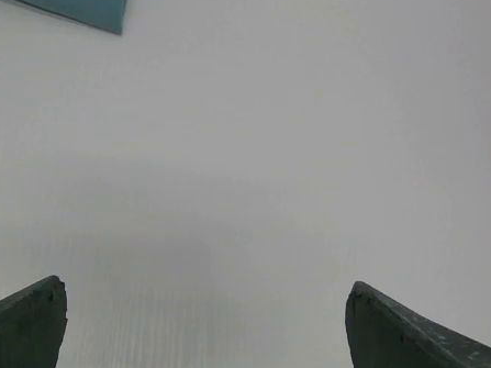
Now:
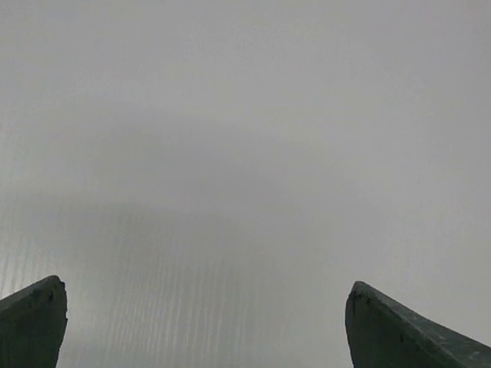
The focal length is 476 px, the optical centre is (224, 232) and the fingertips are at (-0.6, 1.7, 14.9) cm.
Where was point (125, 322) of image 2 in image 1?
[91, 341]
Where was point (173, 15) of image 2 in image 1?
[124, 58]
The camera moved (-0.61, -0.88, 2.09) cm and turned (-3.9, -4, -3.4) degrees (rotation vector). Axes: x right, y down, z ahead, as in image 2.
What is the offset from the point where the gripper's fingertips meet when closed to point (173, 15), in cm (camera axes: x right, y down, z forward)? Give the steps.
Same point in image 1: (124, 58)
Lens distortion: small
Without the rotation = (124, 58) rotated by (3.9, 4, 3.4) degrees = (168, 18)
Parallax in x = 168 - 173 = -5 px, too small to triangulate
Estimated depth ~ 32.2 cm
Right of the camera = (x - centre x) * depth / focal length = (173 - 224) * 32.2 / 476 = -3.5 cm
Down from the camera = (y - centre y) * depth / focal length = (15 - 232) * 32.2 / 476 = -14.7 cm
Offset = (right, down, depth) - fingertips = (-3.5, -14.7, 32.2) - (-0.6, 1.7, 14.9) = (-2.9, -16.4, 17.3) cm
Would the fingertips close on that exact spot? no
